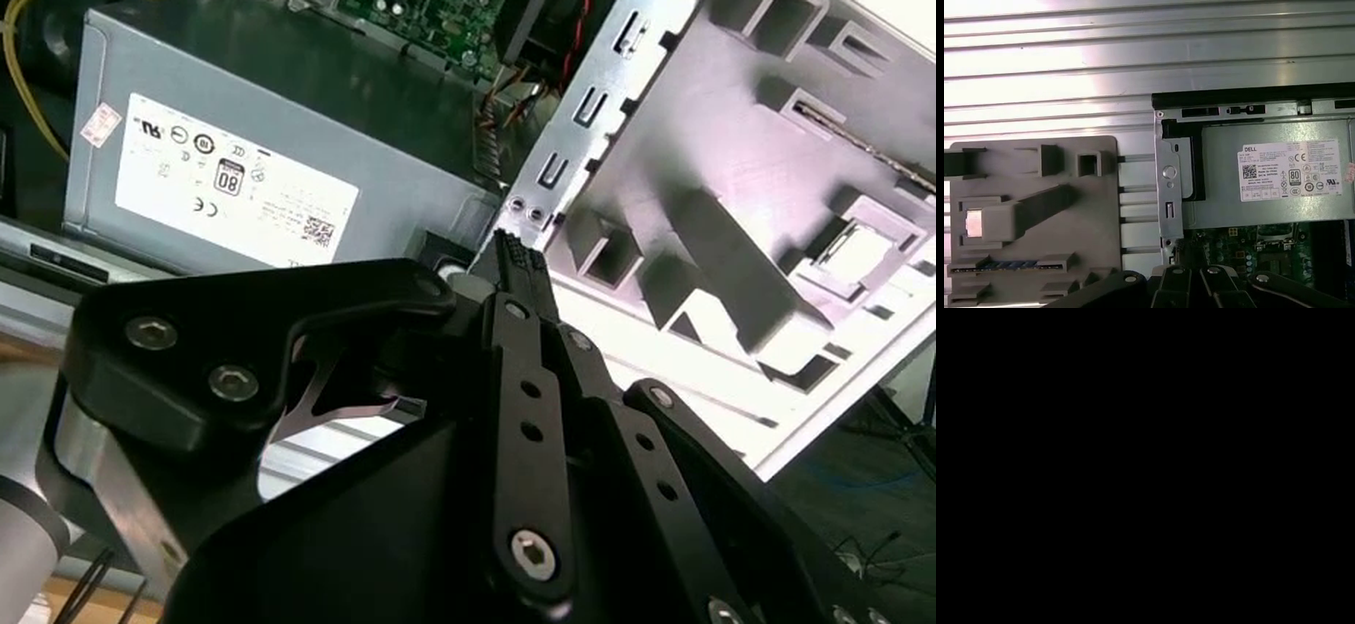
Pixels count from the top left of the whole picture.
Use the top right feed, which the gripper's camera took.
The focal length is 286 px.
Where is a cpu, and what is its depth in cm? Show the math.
Position in the image: (975, 224)
Endpoints: (973, 209), (973, 237)
Span in pixels = 237 - 209 = 28 px
Actual span ~ 3.5 cm
Distance from the camera = focal length * actual span / span in pixels = 286 * 3.5 / 28 = 35.8 cm
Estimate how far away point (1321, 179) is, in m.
0.214
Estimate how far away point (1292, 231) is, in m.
0.349
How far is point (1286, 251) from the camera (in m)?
0.351
